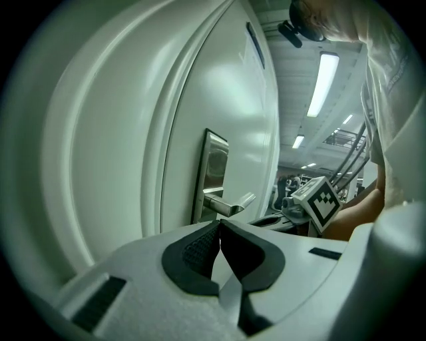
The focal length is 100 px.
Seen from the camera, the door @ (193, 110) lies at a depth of 13.1cm.
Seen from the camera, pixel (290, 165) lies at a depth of 372.1cm.
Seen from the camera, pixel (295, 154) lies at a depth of 332.3cm.
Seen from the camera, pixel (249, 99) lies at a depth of 29.0cm.
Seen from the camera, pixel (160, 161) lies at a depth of 10.6cm.
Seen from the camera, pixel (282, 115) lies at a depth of 193.0cm.
